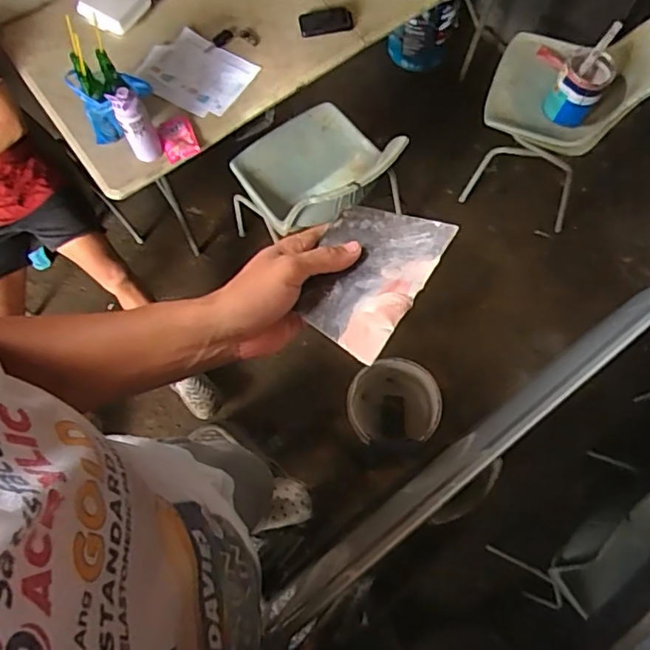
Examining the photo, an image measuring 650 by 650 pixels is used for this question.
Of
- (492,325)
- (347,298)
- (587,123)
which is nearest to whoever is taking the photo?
(347,298)

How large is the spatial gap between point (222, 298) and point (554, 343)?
1.97 m

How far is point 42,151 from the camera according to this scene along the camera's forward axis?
1.88 metres

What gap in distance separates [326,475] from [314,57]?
4.536 feet

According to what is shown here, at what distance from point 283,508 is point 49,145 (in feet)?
4.62

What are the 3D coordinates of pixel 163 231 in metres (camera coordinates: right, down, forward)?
(-0.654, -0.379, 2.348)

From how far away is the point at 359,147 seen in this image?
78.58 inches

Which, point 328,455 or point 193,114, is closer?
point 193,114

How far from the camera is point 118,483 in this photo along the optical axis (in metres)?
0.35

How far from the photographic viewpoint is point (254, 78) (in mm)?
1689

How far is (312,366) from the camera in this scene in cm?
228.7

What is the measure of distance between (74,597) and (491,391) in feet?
6.62

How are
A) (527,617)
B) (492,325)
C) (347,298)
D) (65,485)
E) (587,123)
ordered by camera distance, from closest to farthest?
(65,485) → (347,298) → (527,617) → (587,123) → (492,325)

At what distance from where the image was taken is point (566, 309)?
2.23 m

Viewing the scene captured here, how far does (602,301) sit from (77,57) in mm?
1910

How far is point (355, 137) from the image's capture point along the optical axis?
6.480 ft

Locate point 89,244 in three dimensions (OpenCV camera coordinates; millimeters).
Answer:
(-755, -259, 1854)

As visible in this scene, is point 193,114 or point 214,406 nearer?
point 193,114

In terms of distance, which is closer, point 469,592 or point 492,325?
point 469,592

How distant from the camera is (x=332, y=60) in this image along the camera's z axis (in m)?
1.75

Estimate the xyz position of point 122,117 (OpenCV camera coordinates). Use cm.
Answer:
(-51.2, -52.5, 146.3)

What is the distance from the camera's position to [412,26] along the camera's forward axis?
7.817 ft

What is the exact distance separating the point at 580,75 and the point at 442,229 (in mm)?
1816
